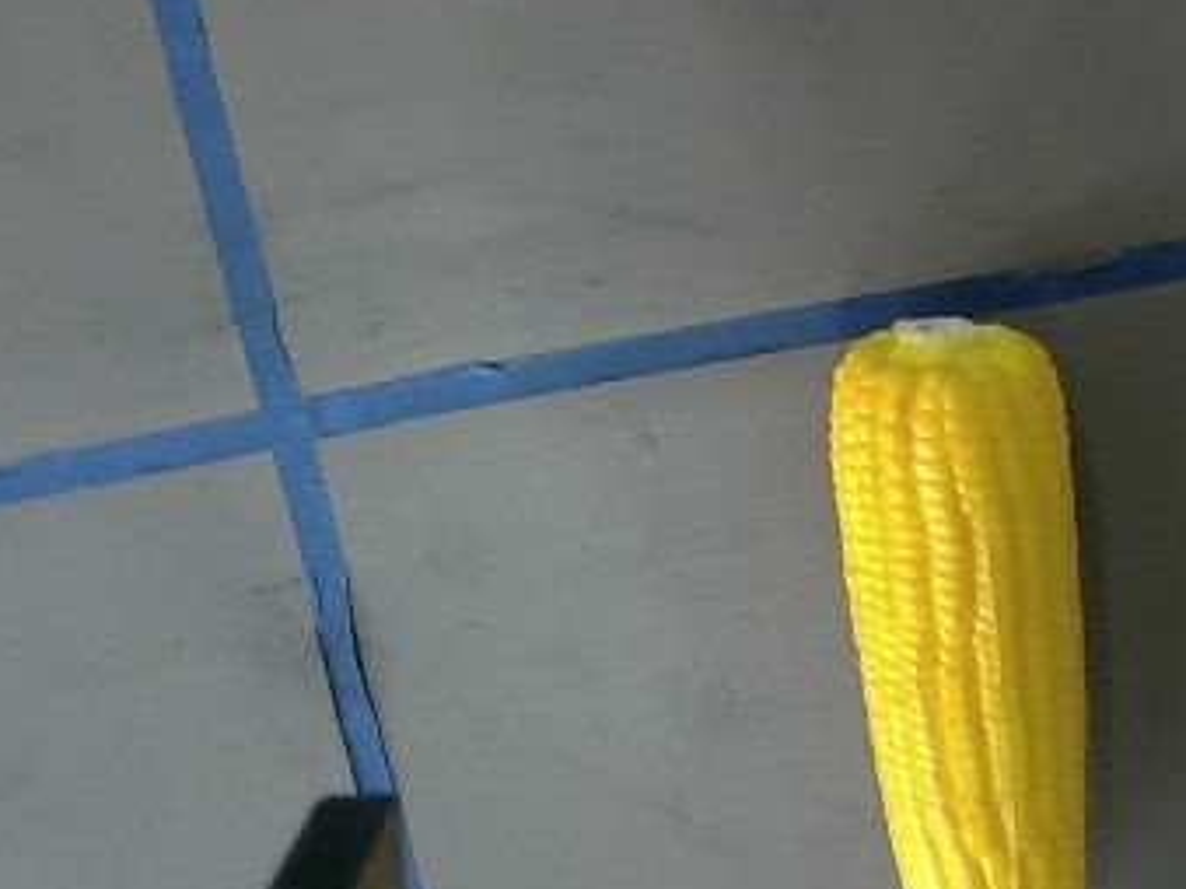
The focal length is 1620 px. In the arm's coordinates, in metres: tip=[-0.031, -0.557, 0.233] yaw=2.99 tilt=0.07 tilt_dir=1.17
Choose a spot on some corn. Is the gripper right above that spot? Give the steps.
Corn: pixel (953, 495)
Where the gripper would land: (827, 328)
Error right in the picture ≈ 0.025 m
Error up in the picture ≈ -0.025 m
Picture right, in the arm's axes = (cos(yaw), sin(yaw)) = (cos(2.99), sin(2.99)) = (-0.989, 0.151)
Picture up, in the arm's axes = (-sin(yaw), cos(yaw)) = (-0.151, -0.989)
Move = error right * picture right + error up * picture up = 0.025 * (-0.989, 0.151) + (-0.025) * (-0.151, -0.989) = (-0.021, 0.029) m
Goal = tip + move = (-0.031, -0.557) + (-0.021, 0.029) = (-0.052, -0.528) m
Length of the move = sqrt((-0.021)^2 + 0.029^2) = 0.036 m
Lined up (within 0.02 m)? 0.036 >= 0.02, so no
